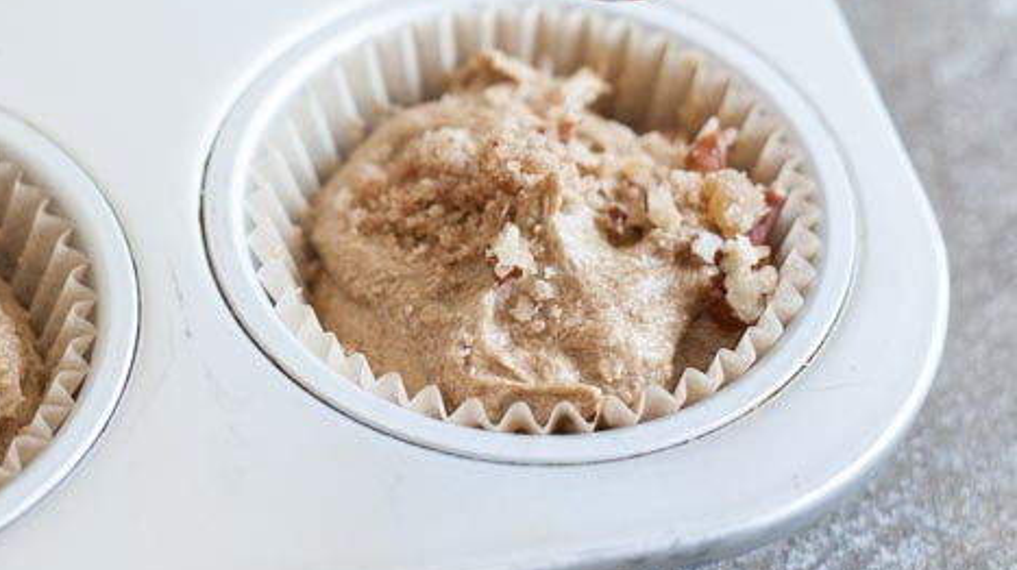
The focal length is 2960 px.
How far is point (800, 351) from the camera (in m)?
0.315
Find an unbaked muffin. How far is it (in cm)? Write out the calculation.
Location: (536, 246)
Edge pixels: (305, 233), (772, 255)
Size in pixels = √((772 - 305)² + (255 - 233)²) = 468 px
Actual size ≈ 5.2 cm
Depth = focal length × actual size / size in pixels = 2960 × 5.2 / 468 = 32.9 cm
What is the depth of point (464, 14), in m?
0.357
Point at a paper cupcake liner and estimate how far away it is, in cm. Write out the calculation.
Location: (634, 101)
Edge pixels: (251, 166), (817, 192)
Size in pixels = √((817 - 251)² + (192 - 166)²) = 567 px
Actual size ≈ 6.7 cm
Depth = focal length × actual size / size in pixels = 2960 × 6.7 / 567 = 35.0 cm
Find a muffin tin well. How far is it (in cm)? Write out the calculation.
Location: (419, 68)
Edge pixels: (210, 172), (856, 212)
Size in pixels = √((856 - 210)² + (212 - 172)²) = 647 px
Actual size ≈ 7.5 cm
Depth = focal length × actual size / size in pixels = 2960 × 7.5 / 647 = 34.3 cm
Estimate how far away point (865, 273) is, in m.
0.323
